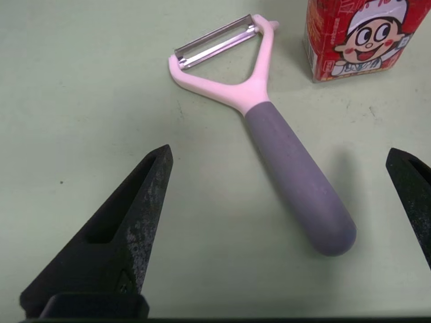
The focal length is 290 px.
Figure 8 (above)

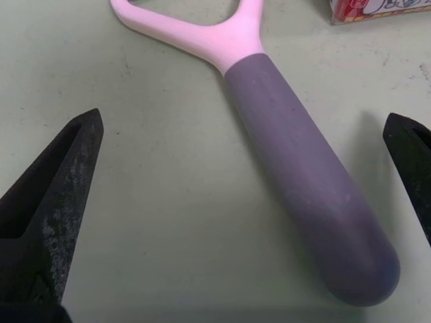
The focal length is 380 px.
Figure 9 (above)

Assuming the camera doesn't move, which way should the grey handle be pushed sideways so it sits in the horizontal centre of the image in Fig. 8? Left.
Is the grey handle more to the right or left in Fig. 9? Right.
